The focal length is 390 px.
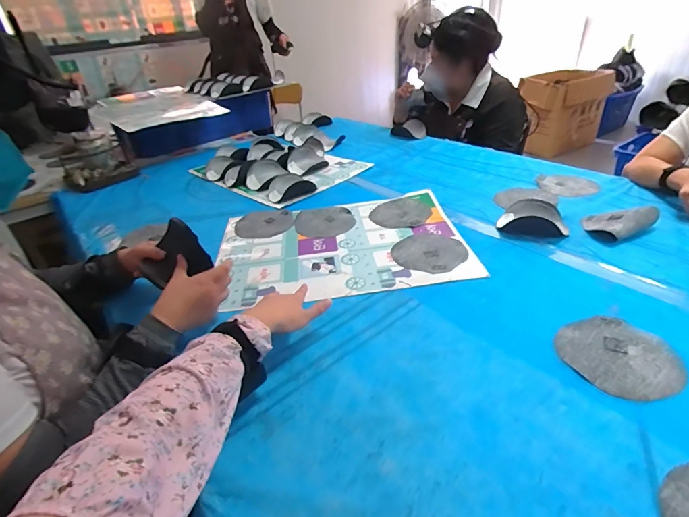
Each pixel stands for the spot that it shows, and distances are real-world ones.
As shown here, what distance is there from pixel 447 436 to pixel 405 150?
1081 millimetres

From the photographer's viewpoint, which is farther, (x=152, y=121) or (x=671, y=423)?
(x=152, y=121)

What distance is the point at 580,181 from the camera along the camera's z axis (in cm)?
102.7

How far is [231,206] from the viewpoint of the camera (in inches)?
44.73

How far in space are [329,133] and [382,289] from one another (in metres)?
1.084

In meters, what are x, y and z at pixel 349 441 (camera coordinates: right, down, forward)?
(0.006, 0.218, 0.469)

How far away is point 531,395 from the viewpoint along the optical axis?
1.650ft

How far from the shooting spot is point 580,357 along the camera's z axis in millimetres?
541

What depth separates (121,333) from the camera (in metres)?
0.601

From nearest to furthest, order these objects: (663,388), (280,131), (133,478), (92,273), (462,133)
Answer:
1. (133,478)
2. (663,388)
3. (92,273)
4. (462,133)
5. (280,131)

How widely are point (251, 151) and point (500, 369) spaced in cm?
118.7

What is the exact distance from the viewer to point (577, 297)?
2.117 feet

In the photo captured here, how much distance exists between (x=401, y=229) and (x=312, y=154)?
579 mm

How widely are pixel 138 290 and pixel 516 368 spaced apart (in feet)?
2.460

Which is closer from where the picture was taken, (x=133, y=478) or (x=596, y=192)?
(x=133, y=478)

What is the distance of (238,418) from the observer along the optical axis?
0.514m

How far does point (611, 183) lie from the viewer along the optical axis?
1.014m

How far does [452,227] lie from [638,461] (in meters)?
0.536

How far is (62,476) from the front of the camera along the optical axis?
268mm

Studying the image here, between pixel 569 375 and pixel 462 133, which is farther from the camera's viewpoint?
pixel 462 133

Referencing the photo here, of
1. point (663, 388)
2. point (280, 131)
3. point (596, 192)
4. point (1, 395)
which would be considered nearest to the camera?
point (1, 395)

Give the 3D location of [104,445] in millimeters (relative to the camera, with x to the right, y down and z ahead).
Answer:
(-181, 140, 294)

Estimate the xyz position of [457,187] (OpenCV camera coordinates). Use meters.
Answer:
(0.306, -0.192, 1.064)
